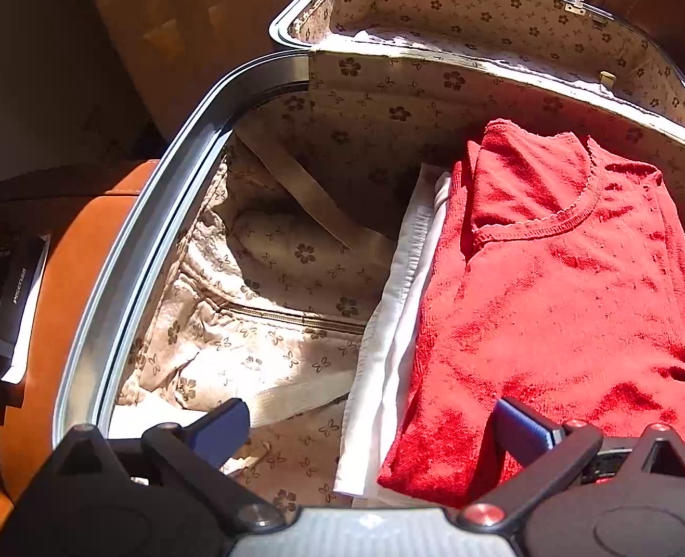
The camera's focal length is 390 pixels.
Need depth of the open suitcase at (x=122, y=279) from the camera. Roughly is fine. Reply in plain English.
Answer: 185 mm from the camera.
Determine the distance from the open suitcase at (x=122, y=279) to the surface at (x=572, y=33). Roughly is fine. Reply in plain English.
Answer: About 641 mm.
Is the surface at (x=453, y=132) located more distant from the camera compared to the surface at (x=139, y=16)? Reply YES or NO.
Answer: NO
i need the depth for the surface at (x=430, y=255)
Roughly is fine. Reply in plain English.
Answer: The surface at (x=430, y=255) sits about 226 mm away.
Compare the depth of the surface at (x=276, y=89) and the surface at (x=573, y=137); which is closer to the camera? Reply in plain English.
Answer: That's the surface at (x=573, y=137).
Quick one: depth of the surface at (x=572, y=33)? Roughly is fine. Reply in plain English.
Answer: 423 mm or so.
